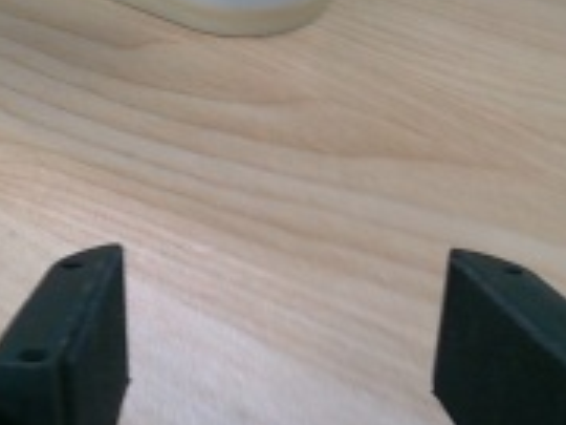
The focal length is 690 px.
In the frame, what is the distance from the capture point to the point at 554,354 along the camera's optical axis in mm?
75

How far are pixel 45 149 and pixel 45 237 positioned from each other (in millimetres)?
32

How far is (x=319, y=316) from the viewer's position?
5.96 inches

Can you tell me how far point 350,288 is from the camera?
15.8 centimetres

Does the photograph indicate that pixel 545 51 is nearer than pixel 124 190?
No

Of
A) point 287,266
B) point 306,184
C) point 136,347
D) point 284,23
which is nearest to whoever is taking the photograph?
point 136,347

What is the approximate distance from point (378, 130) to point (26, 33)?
0.377ft

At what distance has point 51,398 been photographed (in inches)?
2.65

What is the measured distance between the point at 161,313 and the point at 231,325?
0.015 m

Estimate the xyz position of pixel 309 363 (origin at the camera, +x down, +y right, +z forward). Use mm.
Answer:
(32, 5, 142)

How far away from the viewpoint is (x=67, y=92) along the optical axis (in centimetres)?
19.8

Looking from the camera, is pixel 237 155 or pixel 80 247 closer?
pixel 80 247

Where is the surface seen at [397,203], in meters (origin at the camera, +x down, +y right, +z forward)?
(-0.002, 0.029, 0.179)

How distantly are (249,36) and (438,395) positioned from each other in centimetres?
15.2

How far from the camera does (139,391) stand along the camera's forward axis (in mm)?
133

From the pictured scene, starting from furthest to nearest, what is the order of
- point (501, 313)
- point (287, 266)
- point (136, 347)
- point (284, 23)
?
point (284, 23) → point (287, 266) → point (136, 347) → point (501, 313)

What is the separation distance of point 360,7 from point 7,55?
0.119 metres

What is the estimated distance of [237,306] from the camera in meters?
0.151

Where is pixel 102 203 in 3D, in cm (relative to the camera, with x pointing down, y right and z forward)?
(-0.2, -4.5, 16.9)

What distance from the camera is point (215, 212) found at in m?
0.170

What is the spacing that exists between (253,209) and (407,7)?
115 mm

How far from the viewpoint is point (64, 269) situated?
91mm
